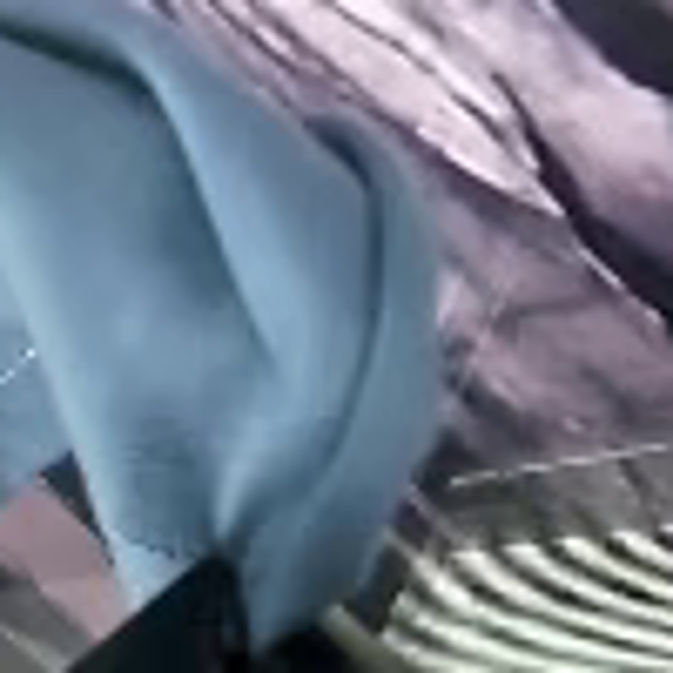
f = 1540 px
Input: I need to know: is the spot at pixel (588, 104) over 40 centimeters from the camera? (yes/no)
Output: No
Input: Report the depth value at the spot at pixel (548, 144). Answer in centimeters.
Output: 18.3
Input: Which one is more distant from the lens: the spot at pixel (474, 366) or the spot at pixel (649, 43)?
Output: spot at pixel (474, 366)
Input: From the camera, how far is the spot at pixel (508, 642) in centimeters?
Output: 23.4
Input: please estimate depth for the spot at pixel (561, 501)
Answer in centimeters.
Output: 21.4
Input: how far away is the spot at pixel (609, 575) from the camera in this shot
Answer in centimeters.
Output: 22.0
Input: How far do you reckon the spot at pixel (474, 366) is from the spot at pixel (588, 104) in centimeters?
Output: 4.2
